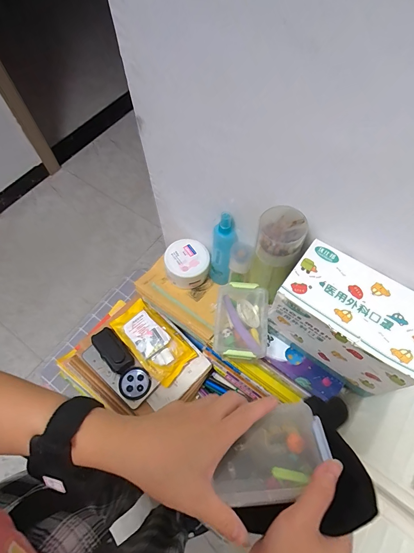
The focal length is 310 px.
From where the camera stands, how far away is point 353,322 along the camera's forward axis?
1.237ft

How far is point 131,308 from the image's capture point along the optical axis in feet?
2.365

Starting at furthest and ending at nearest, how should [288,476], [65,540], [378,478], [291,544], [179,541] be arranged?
[179,541] → [378,478] → [65,540] → [288,476] → [291,544]

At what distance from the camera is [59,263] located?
1.557 metres

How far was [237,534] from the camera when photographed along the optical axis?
0.817ft

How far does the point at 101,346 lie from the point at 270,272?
0.432 meters

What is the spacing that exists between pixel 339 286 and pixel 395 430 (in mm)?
234

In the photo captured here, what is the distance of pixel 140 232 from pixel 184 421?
1264 mm

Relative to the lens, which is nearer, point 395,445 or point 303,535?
point 303,535

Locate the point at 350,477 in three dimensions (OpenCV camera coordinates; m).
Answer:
(0.120, 0.169, 0.257)

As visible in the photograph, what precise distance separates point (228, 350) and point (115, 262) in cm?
115.0

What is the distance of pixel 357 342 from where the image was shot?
367mm

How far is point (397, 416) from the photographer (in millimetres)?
448

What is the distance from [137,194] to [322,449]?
1.624m

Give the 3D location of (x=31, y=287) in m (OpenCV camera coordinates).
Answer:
(-0.867, 0.055, 1.511)

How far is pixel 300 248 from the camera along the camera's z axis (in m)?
0.409

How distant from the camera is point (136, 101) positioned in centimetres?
44.4

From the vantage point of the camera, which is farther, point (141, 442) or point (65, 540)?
point (65, 540)

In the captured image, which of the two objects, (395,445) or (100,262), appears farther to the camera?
(100,262)

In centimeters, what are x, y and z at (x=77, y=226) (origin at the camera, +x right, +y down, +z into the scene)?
(-67.3, -25.8, 158.6)

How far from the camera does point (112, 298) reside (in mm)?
878

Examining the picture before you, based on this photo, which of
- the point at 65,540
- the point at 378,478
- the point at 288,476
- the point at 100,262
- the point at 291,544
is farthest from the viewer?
the point at 100,262

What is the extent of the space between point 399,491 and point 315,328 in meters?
0.243
